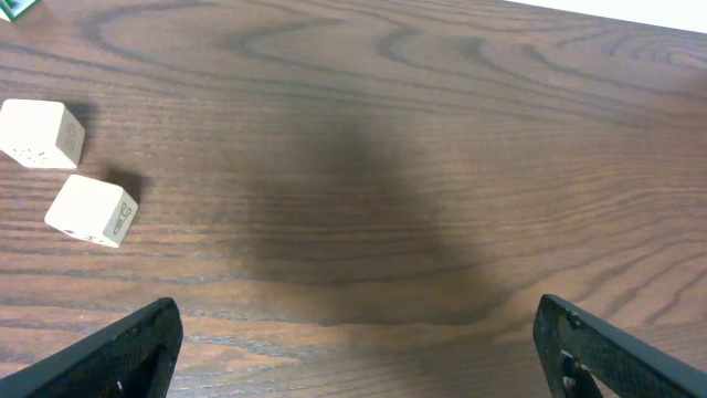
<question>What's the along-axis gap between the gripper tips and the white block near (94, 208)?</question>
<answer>4.2 inches along the approach axis.</answer>
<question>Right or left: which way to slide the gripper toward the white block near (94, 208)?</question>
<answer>It's left for the white block near (94, 208).</answer>
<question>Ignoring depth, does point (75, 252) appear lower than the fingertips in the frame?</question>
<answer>No.</answer>
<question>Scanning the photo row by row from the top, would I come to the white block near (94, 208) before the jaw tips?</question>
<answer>Yes.</answer>
